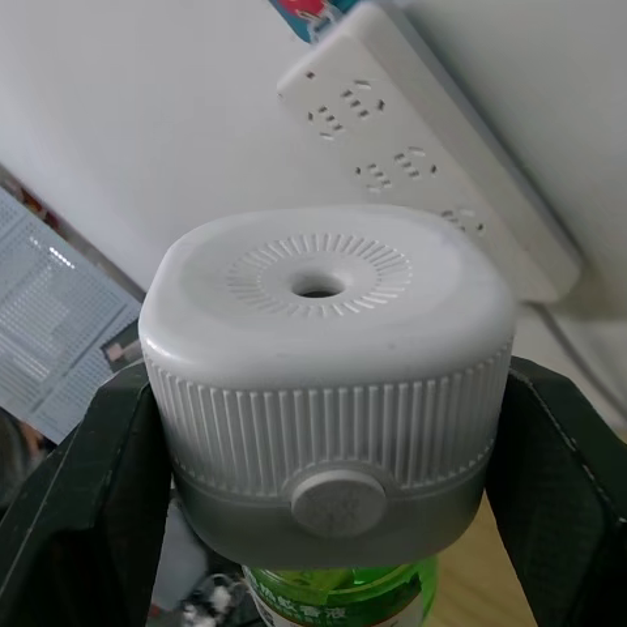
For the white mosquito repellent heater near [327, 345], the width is 4.9 centimeters.
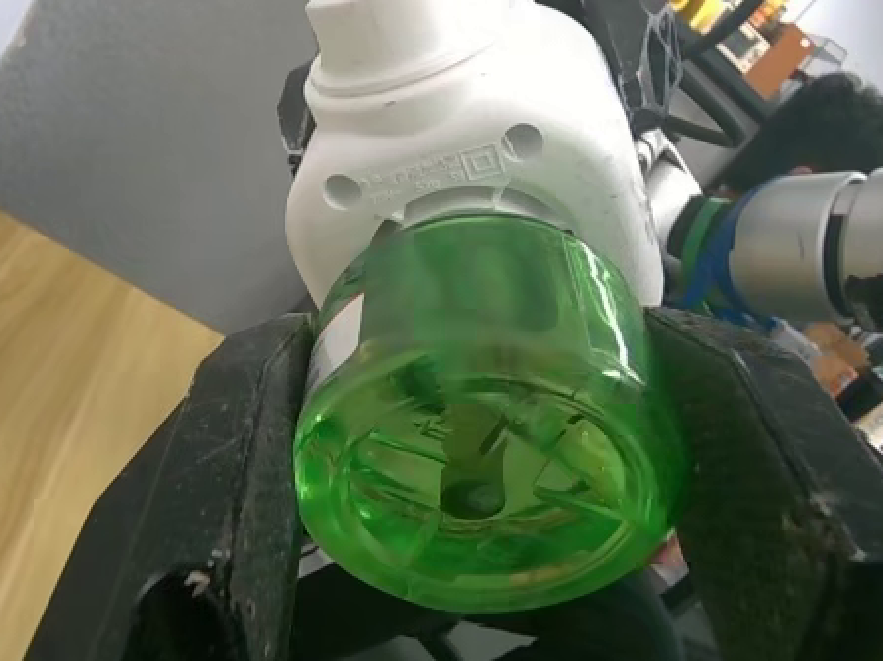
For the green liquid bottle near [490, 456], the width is 3.9 centimeters.
